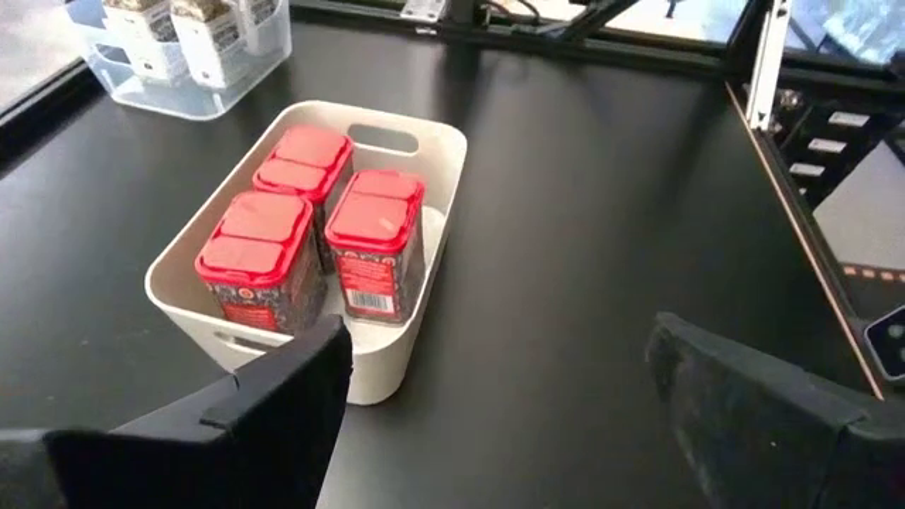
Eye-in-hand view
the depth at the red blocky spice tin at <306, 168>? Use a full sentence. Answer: The distance from the camera to the red blocky spice tin at <306, 168> is 0.29 meters.
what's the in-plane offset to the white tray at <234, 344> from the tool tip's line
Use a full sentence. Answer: The in-plane displacement between the gripper axis and the white tray at <234, 344> amounts to 0.13 meters left and 0.07 meters down.
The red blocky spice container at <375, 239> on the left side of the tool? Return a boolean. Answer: true
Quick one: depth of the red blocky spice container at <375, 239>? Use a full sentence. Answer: In camera coordinates, the red blocky spice container at <375, 239> has a depth of 0.26 meters.
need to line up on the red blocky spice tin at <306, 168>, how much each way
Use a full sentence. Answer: Getting the TCP in line with the red blocky spice tin at <306, 168> takes 0.11 meters left and 0.01 meters up.
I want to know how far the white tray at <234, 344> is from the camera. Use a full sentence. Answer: In camera coordinates, the white tray at <234, 344> has a depth of 0.24 meters.
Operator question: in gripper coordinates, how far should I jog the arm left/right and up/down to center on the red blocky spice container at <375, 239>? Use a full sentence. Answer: To line the gripper up with the red blocky spice container at <375, 239> in its own frame, it should move 0.06 meters left and 0.02 meters down.
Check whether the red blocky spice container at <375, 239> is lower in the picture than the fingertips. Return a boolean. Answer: False.
